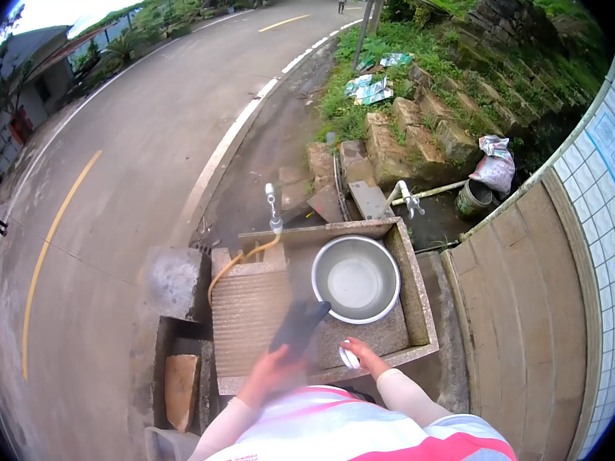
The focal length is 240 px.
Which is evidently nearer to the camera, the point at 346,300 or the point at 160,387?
the point at 160,387

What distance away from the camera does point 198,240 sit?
2.148 metres

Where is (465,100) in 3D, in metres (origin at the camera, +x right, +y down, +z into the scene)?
(1.674, -1.362, 1.793)

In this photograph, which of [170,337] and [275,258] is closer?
[170,337]

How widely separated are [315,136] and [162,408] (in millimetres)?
2768

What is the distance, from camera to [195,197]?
2263mm

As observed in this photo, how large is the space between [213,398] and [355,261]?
0.780m

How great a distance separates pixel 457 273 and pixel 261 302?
1.381 metres

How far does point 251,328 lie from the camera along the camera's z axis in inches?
29.17

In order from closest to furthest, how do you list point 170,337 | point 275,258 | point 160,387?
point 160,387, point 170,337, point 275,258

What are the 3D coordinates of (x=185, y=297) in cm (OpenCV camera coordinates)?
(-40.2, 22.4, 68.8)

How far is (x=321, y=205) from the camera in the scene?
2208 mm

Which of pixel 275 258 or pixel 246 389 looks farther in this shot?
pixel 275 258

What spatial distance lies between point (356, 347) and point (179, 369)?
588 millimetres

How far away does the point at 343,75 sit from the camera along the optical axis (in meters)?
3.028

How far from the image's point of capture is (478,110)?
1.705m

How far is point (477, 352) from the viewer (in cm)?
111.0

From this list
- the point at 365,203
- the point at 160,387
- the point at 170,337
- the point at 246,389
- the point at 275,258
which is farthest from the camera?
the point at 365,203

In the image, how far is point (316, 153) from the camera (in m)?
2.402

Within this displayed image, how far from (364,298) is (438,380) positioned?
0.987 metres

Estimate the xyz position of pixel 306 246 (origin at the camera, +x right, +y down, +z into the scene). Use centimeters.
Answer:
(-0.5, 6.9, 100.1)

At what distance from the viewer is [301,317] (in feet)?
3.126

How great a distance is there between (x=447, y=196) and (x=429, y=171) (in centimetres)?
40.4
